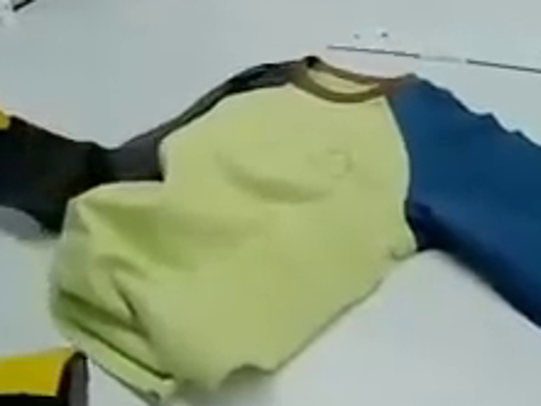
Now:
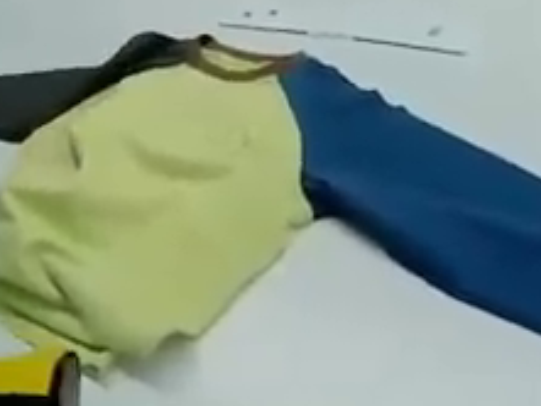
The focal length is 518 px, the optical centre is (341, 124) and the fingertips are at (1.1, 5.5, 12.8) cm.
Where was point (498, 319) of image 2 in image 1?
out of view
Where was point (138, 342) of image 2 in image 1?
[206, 371]
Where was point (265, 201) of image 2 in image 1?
[364, 228]
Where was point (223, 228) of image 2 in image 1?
[316, 254]
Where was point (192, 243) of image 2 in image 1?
[279, 268]
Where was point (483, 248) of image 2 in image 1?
out of view
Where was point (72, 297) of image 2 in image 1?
[141, 317]
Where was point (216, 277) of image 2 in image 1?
[303, 307]
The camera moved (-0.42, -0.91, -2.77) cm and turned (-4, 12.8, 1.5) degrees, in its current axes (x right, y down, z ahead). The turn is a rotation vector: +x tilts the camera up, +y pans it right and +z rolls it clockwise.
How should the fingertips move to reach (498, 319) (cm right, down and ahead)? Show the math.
Match in image 1: out of view, so can't triangulate
Estimated depth: about 25.6 cm
Right of the camera: about 8.4 cm
Down from the camera: about 10.5 cm
Offset = (right, down, depth) - fingertips = (8.4, 10.5, 25.6) - (1.1, 5.5, 12.8) = (7.3, 5.0, 12.8) cm
Between the fingers? no
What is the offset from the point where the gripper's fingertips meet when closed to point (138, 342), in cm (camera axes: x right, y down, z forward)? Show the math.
Match in image 1: (206, 371)
Lens distortion: too large to triangulate
Estimated depth: about 23.8 cm
Right of the camera: about -10.6 cm
Down from the camera: about 11.4 cm
Offset = (right, down, depth) - fingertips = (-10.6, 11.4, 23.8) - (1.1, 5.5, 12.8) = (-11.7, 5.9, 11.0) cm
Between the fingers? no
